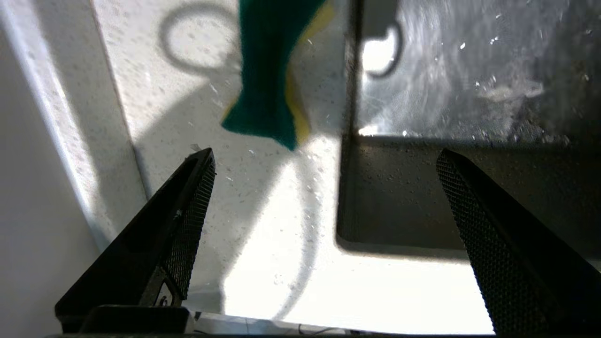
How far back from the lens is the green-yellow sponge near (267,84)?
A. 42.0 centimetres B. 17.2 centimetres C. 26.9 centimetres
B
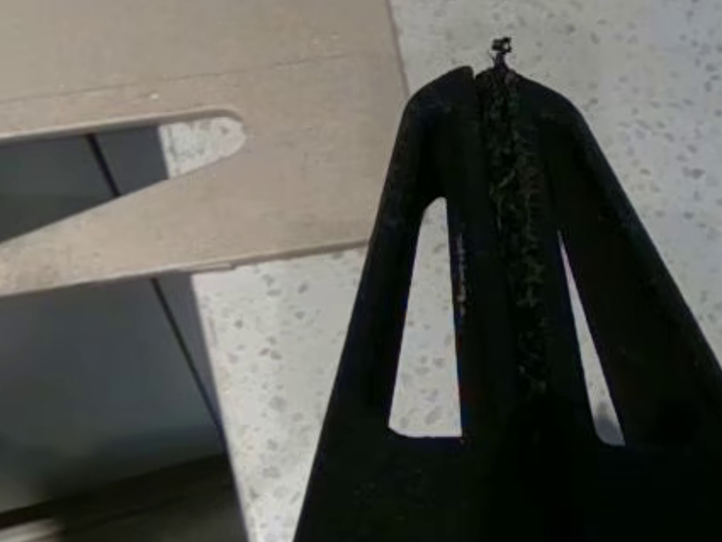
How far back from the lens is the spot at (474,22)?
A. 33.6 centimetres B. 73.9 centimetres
A
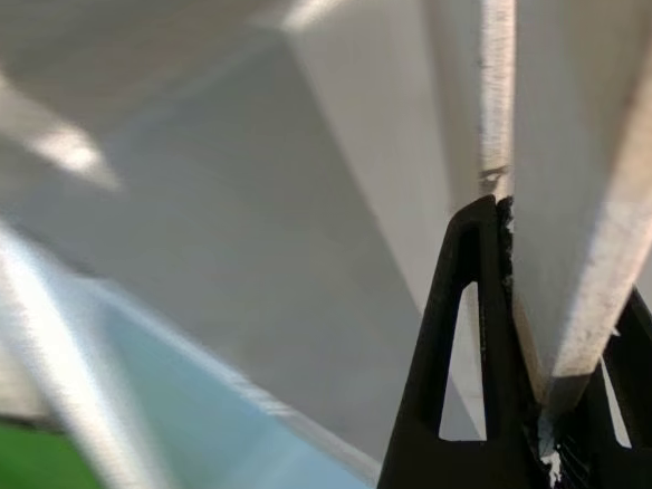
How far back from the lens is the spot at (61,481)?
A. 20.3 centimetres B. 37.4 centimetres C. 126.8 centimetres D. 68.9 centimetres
B
